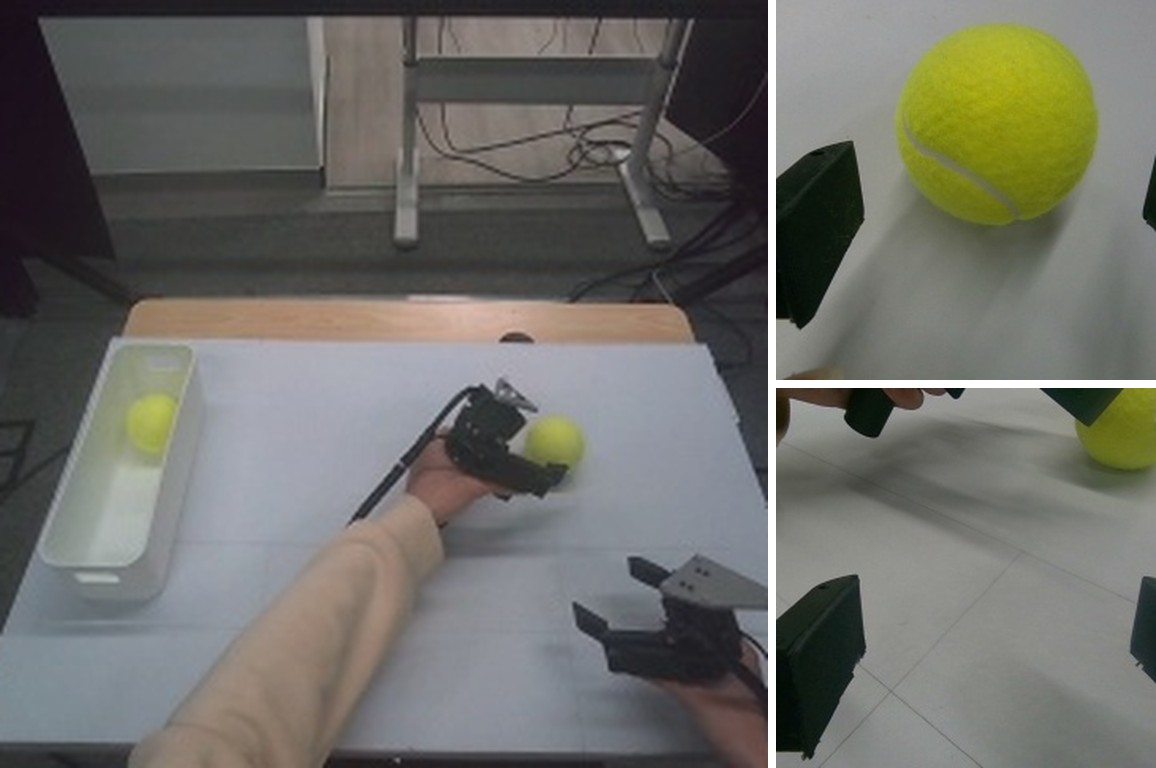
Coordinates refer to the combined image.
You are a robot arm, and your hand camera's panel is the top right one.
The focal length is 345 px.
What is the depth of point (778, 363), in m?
0.103
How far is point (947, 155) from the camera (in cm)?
9.5
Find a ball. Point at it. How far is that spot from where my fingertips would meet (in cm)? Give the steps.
Where the fingertips would meet: at (997, 174), depth ≈ 10.8 cm
Ball: at (1000, 122), depth ≈ 9.0 cm
Forward = object depth − fingertip depth = 9.0 − 10.8 = -1.8 cm
Right of the fingertips ≈ 0.0 cm
Down from the fingertips ≈ -1.3 cm
Distance = √(forward² + right² + down²) = √((-1.8)² + 0.0² + (-1.3)²) = 2.2 cm
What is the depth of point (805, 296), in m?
0.073
